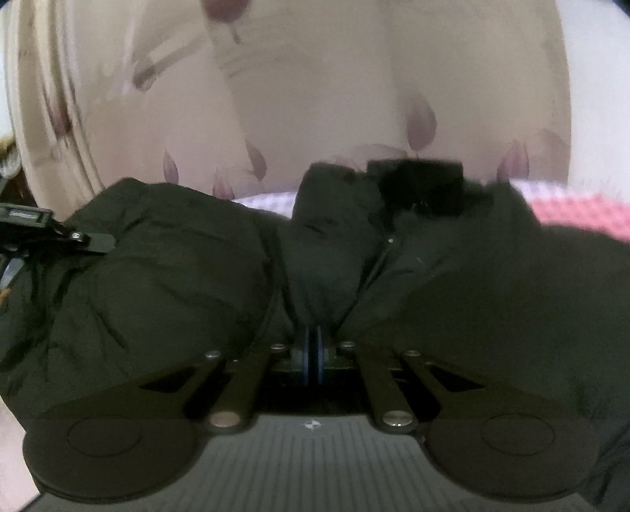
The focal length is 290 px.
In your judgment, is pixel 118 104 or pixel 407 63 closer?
pixel 407 63

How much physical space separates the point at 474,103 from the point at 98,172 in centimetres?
78.7

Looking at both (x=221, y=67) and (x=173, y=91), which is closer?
(x=221, y=67)

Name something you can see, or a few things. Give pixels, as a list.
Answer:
- garment [158,275]

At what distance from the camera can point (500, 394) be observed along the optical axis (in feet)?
0.200

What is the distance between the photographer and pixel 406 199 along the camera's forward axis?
0.236 m

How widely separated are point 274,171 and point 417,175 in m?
0.296

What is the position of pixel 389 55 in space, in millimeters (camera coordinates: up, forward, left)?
(262, 286, -90)

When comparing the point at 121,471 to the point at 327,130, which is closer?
the point at 121,471

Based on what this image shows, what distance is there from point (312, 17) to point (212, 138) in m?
0.290

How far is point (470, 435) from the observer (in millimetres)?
49

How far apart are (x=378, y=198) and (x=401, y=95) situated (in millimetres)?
189

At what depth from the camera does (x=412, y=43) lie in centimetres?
26.3

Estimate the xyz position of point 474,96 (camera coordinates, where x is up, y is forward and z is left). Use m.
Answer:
(0.215, 0.284, -0.199)

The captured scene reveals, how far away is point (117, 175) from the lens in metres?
0.572

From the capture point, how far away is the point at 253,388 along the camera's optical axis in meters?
0.069

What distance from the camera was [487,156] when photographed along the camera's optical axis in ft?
1.074

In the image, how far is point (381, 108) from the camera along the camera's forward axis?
0.349 m
